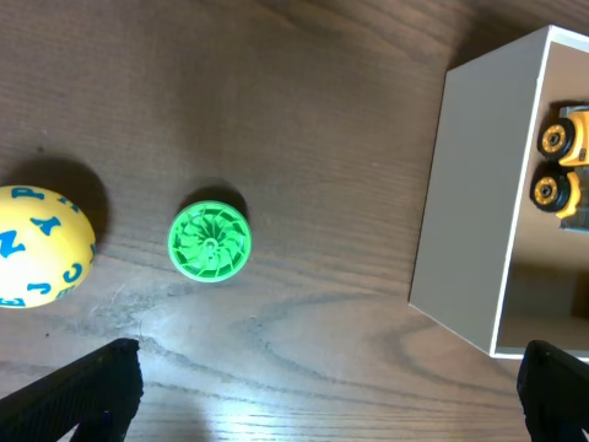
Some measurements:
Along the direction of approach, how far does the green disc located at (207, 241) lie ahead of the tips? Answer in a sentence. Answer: Ignoring sideways offset, the green disc located at (207, 241) is ahead of the fingertips along the gripper's pointing direction by 14.7 cm.
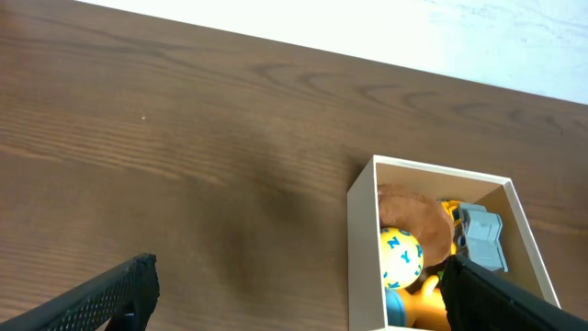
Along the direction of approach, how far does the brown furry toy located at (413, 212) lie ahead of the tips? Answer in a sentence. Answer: Ignoring sideways offset, the brown furry toy located at (413, 212) is ahead of the fingertips along the gripper's pointing direction by 21.6 cm.
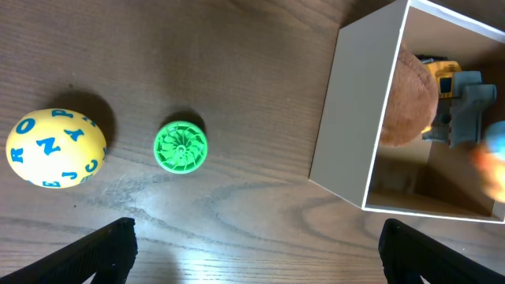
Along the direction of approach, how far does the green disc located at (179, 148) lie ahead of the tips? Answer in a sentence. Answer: Ignoring sideways offset, the green disc located at (179, 148) is ahead of the fingertips along the gripper's pointing direction by 14.8 cm.
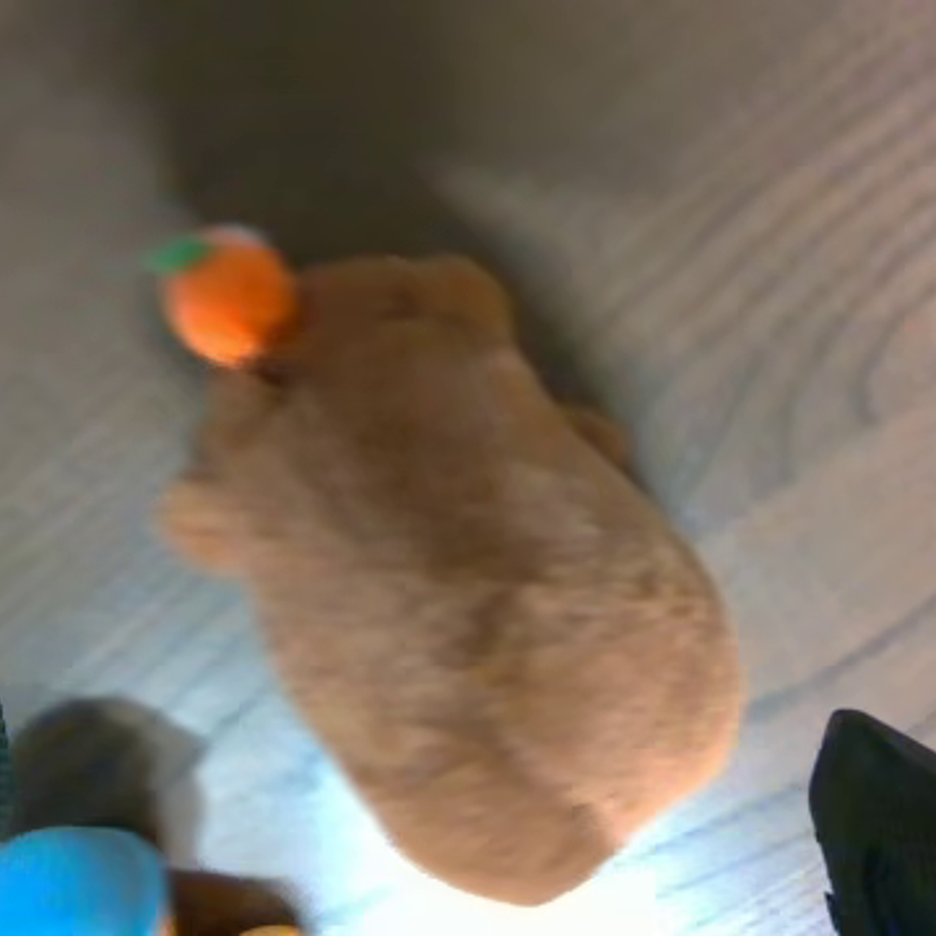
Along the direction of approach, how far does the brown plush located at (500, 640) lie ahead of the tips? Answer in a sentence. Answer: Ignoring sideways offset, the brown plush located at (500, 640) is ahead of the fingertips along the gripper's pointing direction by 2.4 cm.
